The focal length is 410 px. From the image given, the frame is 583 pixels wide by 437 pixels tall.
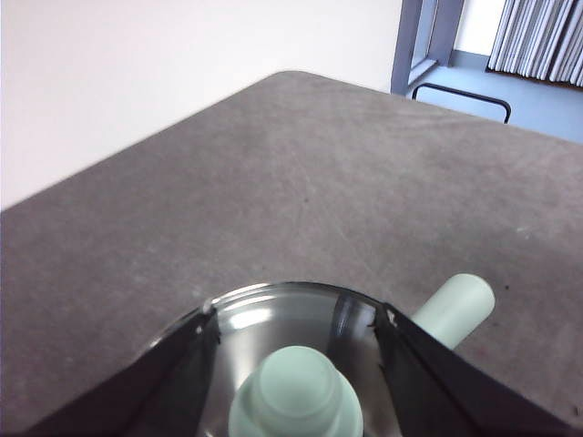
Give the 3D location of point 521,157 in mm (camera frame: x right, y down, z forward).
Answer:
(337, -92, 628)

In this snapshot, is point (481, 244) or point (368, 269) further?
point (481, 244)

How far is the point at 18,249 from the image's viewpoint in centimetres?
45.8

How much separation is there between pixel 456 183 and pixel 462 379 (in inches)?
21.02

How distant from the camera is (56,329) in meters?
0.380

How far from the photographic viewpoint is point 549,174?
0.593 meters

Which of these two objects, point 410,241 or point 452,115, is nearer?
point 410,241

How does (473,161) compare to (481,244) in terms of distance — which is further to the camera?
(473,161)

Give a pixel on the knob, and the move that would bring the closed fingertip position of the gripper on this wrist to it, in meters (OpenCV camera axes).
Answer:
(296, 401), offset (-0.002, 0.032, 0.018)

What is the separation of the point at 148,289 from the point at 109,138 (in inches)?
11.33

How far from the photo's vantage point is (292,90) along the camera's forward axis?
0.814 m

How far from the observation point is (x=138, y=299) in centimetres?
40.8

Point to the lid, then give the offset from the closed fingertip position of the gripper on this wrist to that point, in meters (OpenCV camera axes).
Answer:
(274, 319), offset (-0.014, 0.026, 0.107)

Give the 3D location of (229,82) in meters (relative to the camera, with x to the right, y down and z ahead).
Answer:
(-0.128, -0.252, 0.764)

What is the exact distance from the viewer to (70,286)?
1.375 ft

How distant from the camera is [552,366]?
0.362m

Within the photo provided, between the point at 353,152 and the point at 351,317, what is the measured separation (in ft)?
1.431

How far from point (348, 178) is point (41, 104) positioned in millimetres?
395

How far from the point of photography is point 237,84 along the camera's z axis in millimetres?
784
